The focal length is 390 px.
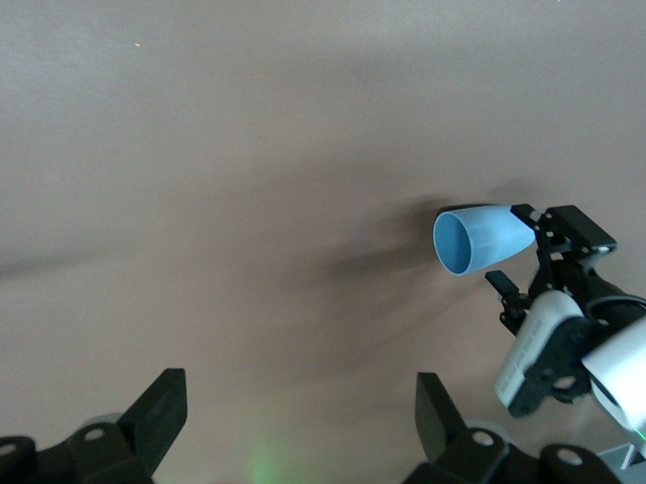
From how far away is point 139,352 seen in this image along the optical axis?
1.543 feet

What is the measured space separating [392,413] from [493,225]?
14.11 inches

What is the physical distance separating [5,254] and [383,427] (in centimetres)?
56.4

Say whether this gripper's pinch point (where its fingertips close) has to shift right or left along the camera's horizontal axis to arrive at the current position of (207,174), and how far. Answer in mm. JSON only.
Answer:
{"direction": "left", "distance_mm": 112}

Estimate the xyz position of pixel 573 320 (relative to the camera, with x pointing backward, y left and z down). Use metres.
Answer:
(-0.266, -0.170, 0.051)

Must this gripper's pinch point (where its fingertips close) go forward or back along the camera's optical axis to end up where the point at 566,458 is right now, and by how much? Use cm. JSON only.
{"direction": "back", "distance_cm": 6.8}

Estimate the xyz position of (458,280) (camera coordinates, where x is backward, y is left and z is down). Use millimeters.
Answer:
(-551, -187, 49)

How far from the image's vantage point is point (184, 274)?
44.3 centimetres

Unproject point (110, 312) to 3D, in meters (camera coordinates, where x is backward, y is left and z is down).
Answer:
(-0.439, 0.244, 0.074)

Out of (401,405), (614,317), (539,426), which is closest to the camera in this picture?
(614,317)

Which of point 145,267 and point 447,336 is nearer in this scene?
point 145,267

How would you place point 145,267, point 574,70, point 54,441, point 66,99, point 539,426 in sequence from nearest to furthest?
point 66,99, point 145,267, point 574,70, point 54,441, point 539,426

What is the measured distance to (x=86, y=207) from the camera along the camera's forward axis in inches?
15.22

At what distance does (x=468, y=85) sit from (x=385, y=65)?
10.4cm

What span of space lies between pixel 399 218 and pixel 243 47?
25.5 centimetres

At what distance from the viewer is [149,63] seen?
1.147ft

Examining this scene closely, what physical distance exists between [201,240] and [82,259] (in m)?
0.122

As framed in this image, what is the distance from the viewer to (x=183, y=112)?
1.225ft

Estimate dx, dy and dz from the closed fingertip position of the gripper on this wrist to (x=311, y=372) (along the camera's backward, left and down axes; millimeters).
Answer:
(-387, 10, 116)

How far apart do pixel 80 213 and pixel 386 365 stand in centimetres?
44.1

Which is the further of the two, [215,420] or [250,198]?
[215,420]

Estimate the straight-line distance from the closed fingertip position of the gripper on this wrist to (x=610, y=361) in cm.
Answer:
21.6

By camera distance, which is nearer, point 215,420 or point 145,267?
point 145,267

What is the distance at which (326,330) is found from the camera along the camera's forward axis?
0.527 metres

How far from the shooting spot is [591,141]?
1.667 ft

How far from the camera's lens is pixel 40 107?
0.343m

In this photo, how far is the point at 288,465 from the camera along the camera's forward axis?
0.623 meters
